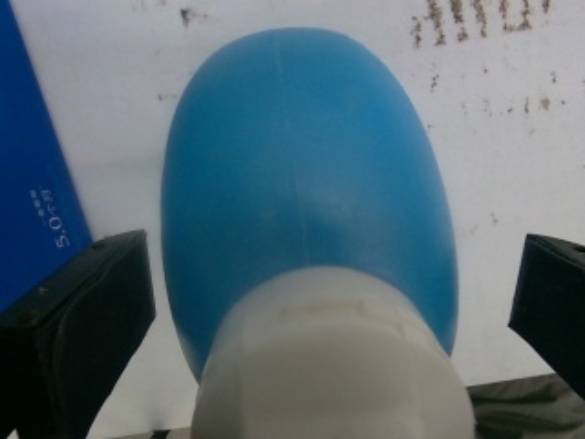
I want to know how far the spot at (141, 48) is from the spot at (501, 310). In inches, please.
~10.4 inches
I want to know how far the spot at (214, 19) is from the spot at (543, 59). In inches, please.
~6.8 inches
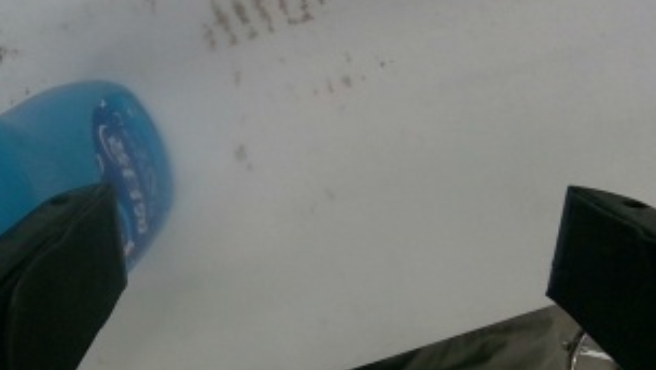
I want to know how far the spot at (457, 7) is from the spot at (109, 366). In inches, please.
~12.2 inches
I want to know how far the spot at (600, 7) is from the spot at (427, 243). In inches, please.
~6.8 inches
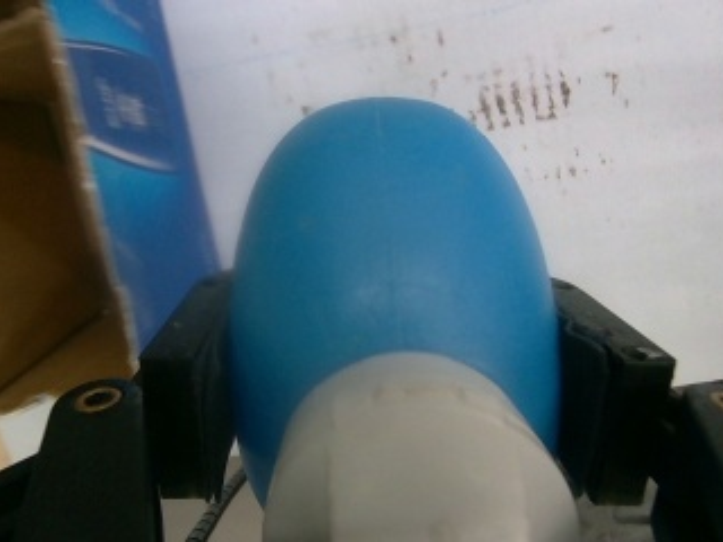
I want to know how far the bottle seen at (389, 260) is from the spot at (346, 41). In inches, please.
~11.8 inches
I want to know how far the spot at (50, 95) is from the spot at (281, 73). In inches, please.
~6.0 inches
